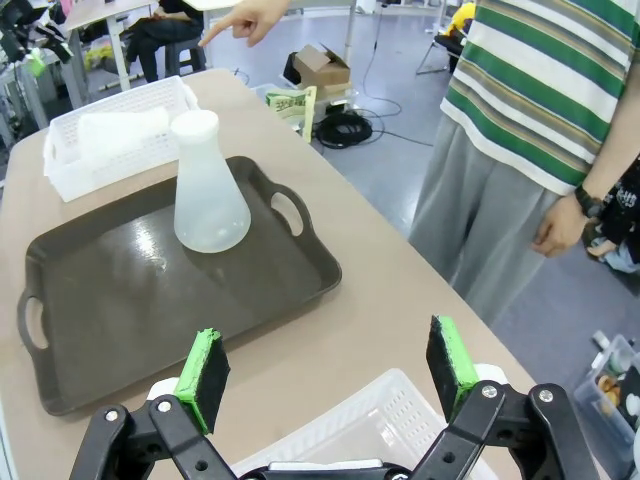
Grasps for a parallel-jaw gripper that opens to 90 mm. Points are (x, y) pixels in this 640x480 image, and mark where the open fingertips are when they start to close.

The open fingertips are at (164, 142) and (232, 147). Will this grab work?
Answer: Yes

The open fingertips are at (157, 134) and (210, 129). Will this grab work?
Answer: No

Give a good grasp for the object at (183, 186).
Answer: [[164, 144], [230, 149]]

